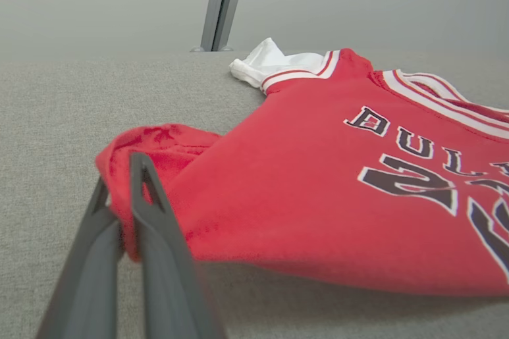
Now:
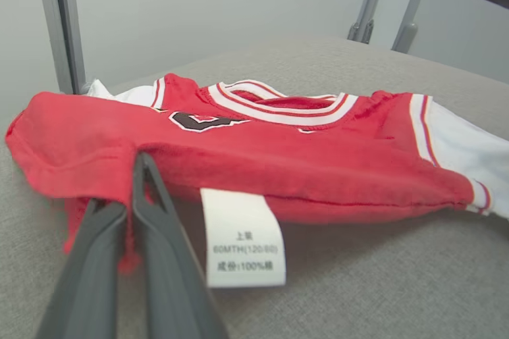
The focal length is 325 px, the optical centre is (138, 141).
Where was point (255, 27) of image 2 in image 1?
[423, 33]
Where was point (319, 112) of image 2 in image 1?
[503, 125]
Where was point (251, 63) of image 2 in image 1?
[423, 64]
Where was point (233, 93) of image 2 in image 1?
[411, 82]
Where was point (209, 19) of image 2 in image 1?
[375, 11]
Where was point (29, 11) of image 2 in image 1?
out of view
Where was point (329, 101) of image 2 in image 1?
out of view
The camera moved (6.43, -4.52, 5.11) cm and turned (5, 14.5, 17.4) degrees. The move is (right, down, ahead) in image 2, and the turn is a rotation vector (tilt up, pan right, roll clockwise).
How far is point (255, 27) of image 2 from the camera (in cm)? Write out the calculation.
Match in image 1: (423, 33)
Lens distortion: too large to triangulate
Depth: about 90.1 cm
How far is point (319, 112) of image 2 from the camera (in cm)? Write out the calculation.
Match in image 1: (503, 125)
Lens distortion: too large to triangulate
Depth: about 31.4 cm
